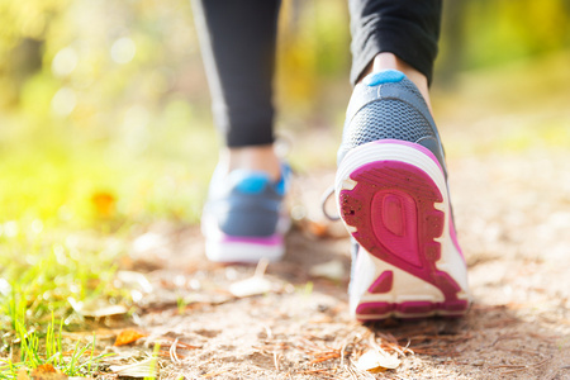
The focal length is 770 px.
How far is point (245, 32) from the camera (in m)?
0.87
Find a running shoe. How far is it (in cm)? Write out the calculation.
Location: (398, 204)
Edge pixels: (378, 72), (413, 316)
Span in the image = sqrt((413 - 378)^2 + (316 - 72)^2) = 246 px
Actual span ≈ 19.0 cm
Depth = focal length * actual span / span in the image = 770 * 19.0 / 246 = 59.5 cm
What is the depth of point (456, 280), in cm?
63.2
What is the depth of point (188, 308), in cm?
73.2
